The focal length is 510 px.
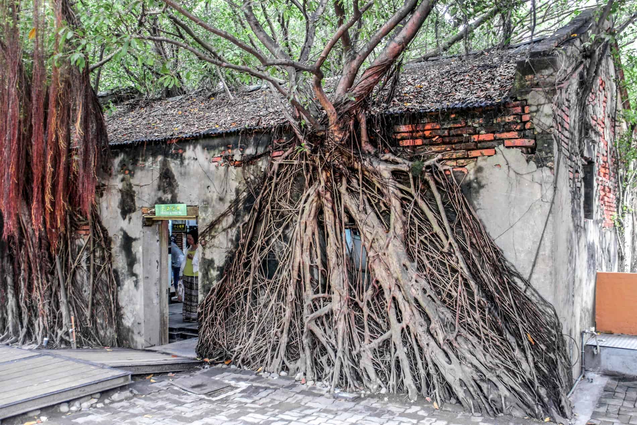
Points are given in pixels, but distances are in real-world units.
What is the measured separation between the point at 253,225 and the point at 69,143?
3.07 m

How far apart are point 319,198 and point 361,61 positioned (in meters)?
1.55

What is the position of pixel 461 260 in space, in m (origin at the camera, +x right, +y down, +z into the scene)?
(1.39, 0.47, 4.98)

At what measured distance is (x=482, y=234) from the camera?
5137mm

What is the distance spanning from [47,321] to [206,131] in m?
3.77

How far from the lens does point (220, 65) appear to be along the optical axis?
5074 mm

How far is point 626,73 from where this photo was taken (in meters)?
8.42

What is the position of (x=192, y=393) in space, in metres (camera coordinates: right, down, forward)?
(-1.29, 1.86, 5.25)

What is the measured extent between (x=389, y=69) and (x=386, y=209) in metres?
1.61

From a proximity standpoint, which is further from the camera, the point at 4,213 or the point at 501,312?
the point at 4,213

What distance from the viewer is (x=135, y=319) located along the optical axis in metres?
7.42

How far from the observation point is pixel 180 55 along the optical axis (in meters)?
10.4

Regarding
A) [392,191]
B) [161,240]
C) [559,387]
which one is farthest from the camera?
[161,240]

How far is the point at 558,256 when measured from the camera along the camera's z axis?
16.4 feet

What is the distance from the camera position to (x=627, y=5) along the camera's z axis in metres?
7.77

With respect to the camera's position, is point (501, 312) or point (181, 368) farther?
point (181, 368)

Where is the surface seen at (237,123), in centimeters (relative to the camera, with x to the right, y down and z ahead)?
(-110, -121, 697)

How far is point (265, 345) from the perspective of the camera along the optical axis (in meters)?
5.93

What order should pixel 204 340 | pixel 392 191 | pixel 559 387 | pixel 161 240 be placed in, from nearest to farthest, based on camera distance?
pixel 559 387, pixel 392 191, pixel 204 340, pixel 161 240

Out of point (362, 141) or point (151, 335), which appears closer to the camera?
point (362, 141)

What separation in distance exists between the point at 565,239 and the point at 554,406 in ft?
5.45

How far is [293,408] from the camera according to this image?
4742mm

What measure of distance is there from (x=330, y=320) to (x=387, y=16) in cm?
372
